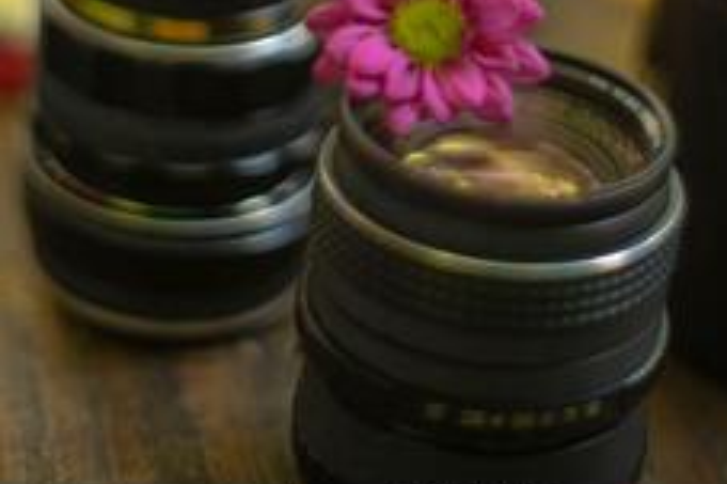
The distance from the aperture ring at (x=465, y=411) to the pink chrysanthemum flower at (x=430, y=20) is 6.6 centimetres.
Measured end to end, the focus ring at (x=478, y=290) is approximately 5.9 centimetres.
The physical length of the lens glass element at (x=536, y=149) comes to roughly 4.3 centimetres.
